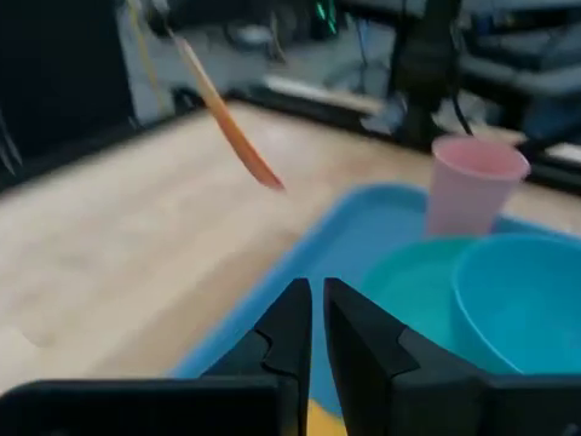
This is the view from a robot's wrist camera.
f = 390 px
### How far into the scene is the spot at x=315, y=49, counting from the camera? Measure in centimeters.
Roughly 447.1 cm from the viewpoint.

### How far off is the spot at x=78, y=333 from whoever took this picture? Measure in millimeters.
Roughly 317 mm.

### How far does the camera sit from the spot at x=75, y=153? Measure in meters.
Somewhere near 0.553 m.

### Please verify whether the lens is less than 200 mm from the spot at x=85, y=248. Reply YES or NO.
NO.

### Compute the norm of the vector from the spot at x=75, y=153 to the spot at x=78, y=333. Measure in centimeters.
Around 33.2 cm.

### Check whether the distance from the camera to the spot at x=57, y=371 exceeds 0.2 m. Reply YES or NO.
YES.

